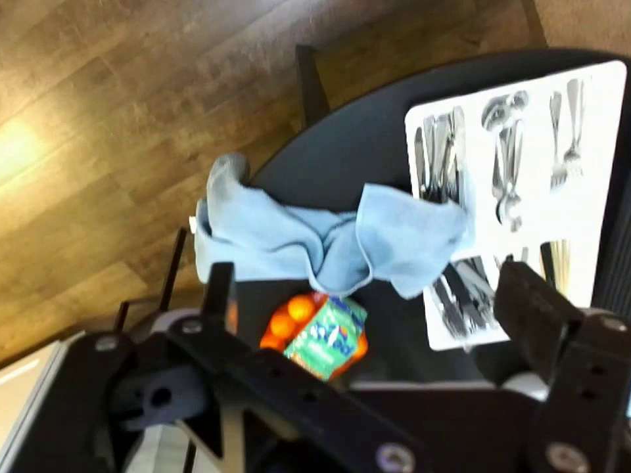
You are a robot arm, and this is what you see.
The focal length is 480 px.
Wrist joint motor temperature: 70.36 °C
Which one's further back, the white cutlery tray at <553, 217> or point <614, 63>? The white cutlery tray at <553, 217>.
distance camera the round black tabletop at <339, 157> 63.8 centimeters.
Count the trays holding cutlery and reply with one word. One
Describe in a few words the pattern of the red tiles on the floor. The floor is brown wood-look planks, not red tiles.
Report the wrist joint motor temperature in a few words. 70.36 °C
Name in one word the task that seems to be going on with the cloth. Folding
